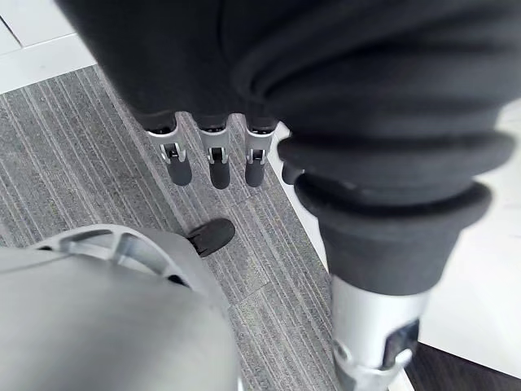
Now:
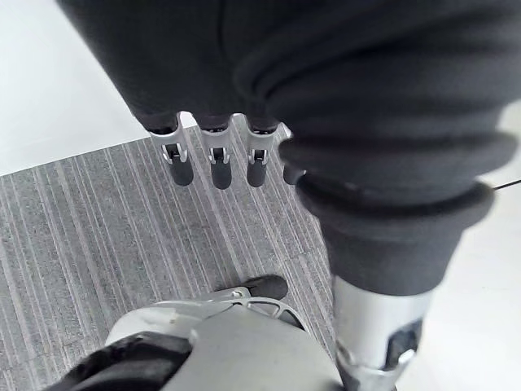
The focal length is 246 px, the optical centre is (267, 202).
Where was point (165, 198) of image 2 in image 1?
[82, 147]
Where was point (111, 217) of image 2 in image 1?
[18, 174]
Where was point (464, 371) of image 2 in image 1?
hidden
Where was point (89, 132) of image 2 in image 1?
out of view
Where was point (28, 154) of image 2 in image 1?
out of view
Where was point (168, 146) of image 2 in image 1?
on the gripper
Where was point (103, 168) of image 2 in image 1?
[1, 117]
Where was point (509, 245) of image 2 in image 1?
hidden
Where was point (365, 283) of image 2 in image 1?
on the gripper
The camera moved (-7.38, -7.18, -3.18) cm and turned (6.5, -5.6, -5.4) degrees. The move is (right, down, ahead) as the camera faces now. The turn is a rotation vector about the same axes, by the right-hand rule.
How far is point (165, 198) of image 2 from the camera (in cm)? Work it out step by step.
Same point in image 1: (82, 147)
Lens distortion: small
With the camera's turn undone = (82, 147) rotated by (-6.5, 5.6, 5.4) degrees = (125, 164)
Shift in x = 125 − 165 = -40 px
Pixels from centre = 125 − 267 = -142 px
Depth = (focal length × move right − pixels from centre × move ahead) ÷ shift = (246 × (-7.38) − (-142) × (-3.18)) ÷ (-40) = (-1815.48 − 451.56) ÷ (-40) = -2267.04 ÷ (-40) = 56.7 cm
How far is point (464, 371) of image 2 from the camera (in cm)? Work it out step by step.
Same point in image 1: hidden, so can't triangulate
Estimated depth ≈ 45.1 cm
